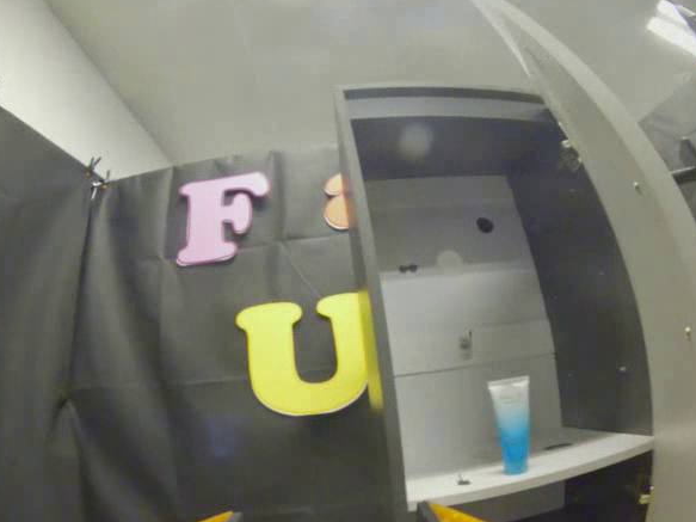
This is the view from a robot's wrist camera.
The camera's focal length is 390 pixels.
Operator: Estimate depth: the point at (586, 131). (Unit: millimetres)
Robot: That's 499 mm.
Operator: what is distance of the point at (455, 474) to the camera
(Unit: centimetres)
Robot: It's 44.6 cm away.
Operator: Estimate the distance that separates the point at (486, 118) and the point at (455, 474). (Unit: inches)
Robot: It comes to 25.3 in.
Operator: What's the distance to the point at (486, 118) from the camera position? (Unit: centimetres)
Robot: It's about 58.7 cm away.
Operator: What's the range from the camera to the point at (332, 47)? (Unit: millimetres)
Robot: I'd estimate 2066 mm.
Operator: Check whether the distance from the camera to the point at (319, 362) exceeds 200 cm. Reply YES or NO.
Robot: NO
